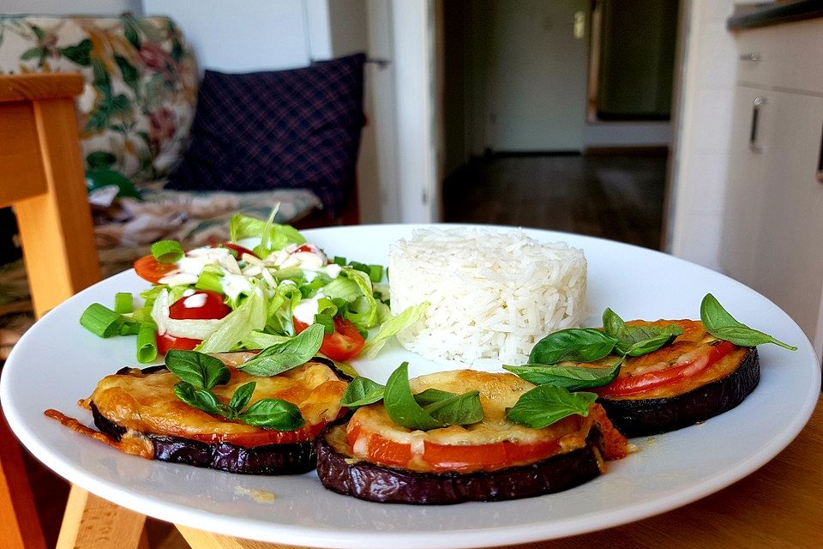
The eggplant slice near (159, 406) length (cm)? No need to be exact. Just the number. 10
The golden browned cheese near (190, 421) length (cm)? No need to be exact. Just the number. 9
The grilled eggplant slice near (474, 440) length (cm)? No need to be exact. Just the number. 9
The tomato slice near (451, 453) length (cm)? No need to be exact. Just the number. 6
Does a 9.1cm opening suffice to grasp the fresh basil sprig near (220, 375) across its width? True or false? True
